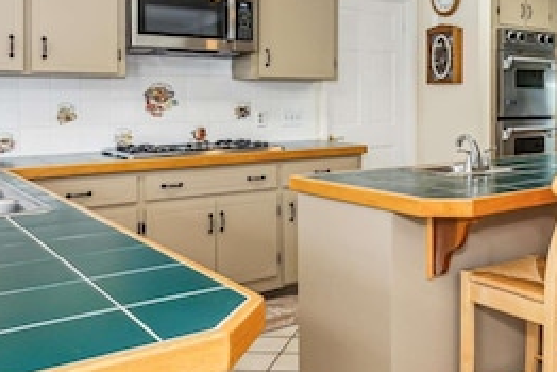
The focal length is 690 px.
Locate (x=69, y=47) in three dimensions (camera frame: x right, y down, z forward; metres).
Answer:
(-1.07, -0.75, 3.90)

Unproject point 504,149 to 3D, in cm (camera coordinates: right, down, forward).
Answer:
(171, -26, 499)

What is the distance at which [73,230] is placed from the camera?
1813 millimetres

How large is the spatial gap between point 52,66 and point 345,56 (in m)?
2.05

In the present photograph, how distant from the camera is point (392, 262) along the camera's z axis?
2.24m

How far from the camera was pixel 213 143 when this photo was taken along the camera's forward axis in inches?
180

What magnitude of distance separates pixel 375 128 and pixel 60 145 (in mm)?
2155

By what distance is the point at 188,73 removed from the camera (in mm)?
4571

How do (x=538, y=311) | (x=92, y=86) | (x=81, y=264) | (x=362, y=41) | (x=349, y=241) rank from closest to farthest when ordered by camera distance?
(x=81, y=264)
(x=538, y=311)
(x=349, y=241)
(x=92, y=86)
(x=362, y=41)

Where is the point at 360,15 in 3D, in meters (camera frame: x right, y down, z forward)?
(0.62, -1.28, 5.08)

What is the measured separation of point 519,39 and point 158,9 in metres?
2.69

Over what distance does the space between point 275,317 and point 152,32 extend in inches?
67.7

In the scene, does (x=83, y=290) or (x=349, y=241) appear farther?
(x=349, y=241)

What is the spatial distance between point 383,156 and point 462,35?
111 centimetres

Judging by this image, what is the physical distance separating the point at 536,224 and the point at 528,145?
2760mm

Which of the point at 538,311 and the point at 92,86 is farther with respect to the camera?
the point at 92,86

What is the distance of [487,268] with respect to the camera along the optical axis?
2.31 meters

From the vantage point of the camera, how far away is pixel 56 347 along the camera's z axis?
99 centimetres

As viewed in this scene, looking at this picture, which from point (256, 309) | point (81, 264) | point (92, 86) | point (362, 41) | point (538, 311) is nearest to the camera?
point (256, 309)

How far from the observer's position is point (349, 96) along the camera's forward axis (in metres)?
5.10

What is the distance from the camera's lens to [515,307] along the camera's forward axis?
212 cm

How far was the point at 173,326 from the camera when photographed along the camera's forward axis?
1.05m

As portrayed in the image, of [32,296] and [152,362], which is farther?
[32,296]
